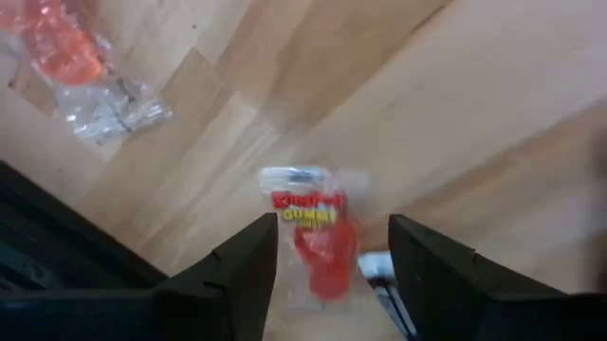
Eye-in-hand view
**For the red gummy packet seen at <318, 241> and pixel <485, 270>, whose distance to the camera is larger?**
The red gummy packet seen at <318, 241>.

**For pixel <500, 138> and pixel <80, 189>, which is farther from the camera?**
Pixel <80, 189>.

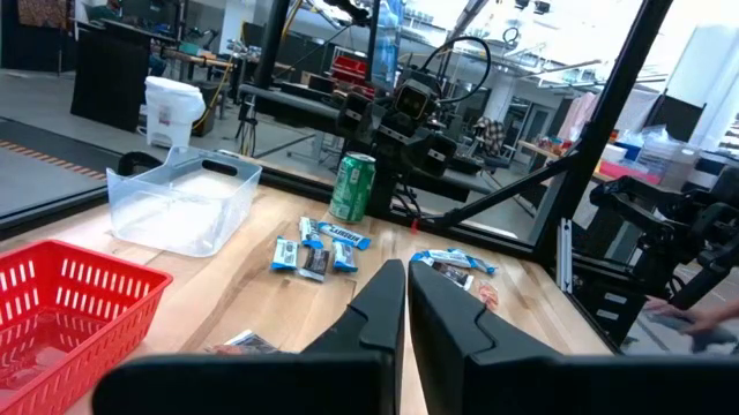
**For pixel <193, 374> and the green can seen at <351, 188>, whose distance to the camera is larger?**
The green can seen at <351, 188>.

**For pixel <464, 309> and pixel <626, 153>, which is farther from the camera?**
Pixel <626, 153>.

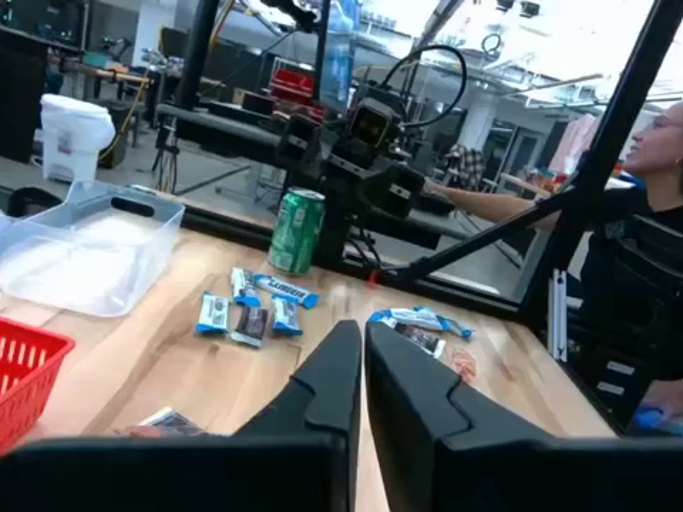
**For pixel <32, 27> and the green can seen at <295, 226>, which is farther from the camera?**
Pixel <32, 27>.

